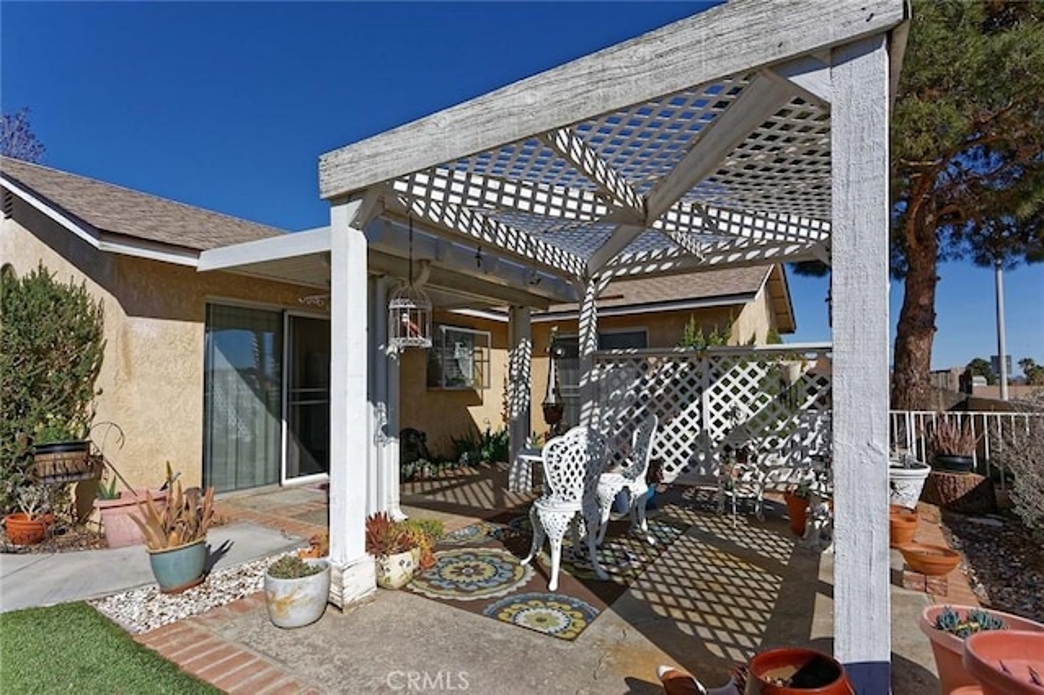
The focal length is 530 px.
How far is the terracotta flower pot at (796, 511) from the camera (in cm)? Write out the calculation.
Edges: (793, 491), (801, 537)
Physical size ≈ 44.2 cm
Size in pixels = sqrt((801 - 793)^2 + (537 - 491)^2) = 47 px
Distance from the camera = focal length * physical size / size in pixels = 530 * 44.2 / 47 = 498.4 cm
